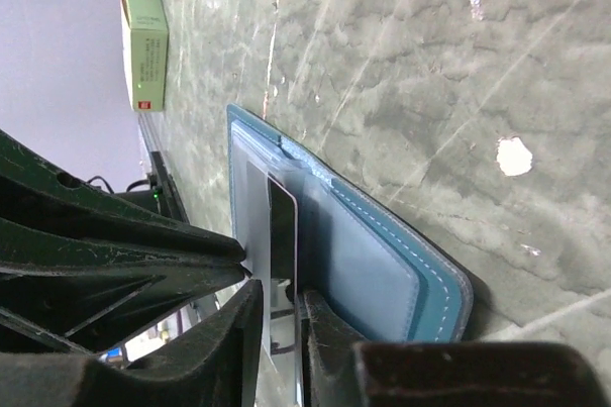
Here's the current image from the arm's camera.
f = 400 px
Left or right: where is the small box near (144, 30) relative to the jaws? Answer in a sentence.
In the photo, the small box near (144, 30) is found to the left of the gripper.

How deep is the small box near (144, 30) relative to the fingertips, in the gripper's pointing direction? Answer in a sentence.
Moving straight along its axis, the tool tip reaches the level of the small box near (144, 30) after 0.28 m.

